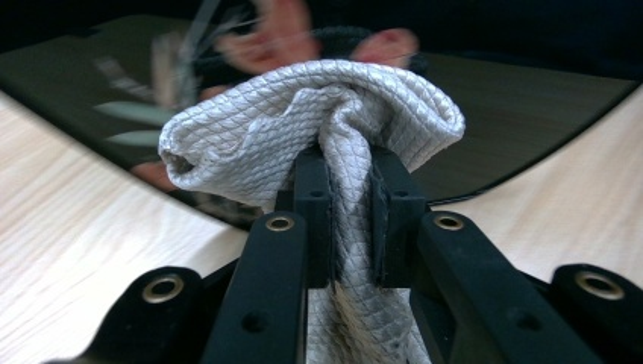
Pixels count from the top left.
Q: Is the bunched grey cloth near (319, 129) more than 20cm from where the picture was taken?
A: nope
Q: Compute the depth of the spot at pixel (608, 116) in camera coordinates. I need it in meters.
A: 0.179
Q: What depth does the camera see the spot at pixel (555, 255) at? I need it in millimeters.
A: 142
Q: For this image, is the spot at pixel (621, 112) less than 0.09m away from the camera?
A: nope
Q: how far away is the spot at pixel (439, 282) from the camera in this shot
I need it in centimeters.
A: 6.4
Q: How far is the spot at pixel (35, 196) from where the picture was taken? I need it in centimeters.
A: 15.2
